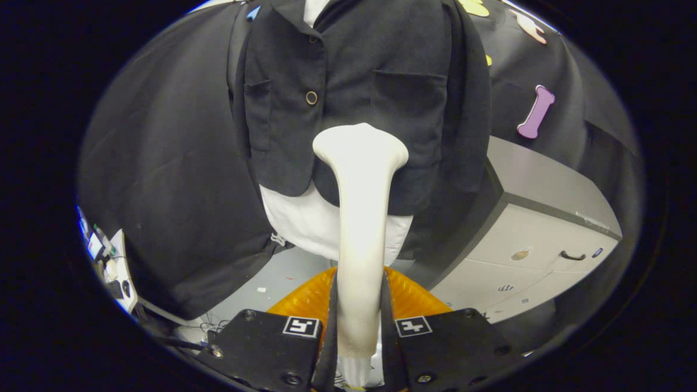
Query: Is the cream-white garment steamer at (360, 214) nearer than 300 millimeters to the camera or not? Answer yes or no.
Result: yes
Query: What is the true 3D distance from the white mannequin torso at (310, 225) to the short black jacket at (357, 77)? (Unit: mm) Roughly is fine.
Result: Straight line: 304 millimeters.
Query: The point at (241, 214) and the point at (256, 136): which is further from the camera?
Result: The point at (241, 214), it's more distant.
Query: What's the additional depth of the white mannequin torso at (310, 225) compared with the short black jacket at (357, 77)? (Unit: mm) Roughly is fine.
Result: Roughly 163 millimeters farther from the camera.
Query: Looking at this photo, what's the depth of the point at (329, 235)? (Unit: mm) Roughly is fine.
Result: The point at (329, 235) sits about 363 millimeters away.
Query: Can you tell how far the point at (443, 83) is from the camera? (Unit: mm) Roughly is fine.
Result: Somewhere near 176 millimeters.
